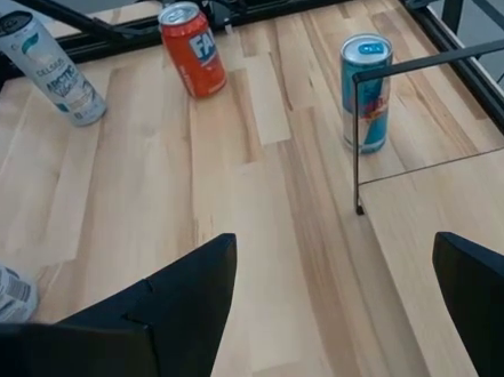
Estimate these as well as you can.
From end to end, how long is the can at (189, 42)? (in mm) 128
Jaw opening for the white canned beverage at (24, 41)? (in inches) 2.1
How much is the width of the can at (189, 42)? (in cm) 6.4
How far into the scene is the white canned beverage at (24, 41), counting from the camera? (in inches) 17.5
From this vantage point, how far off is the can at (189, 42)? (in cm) 48.4
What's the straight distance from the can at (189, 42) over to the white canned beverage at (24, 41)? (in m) 0.192
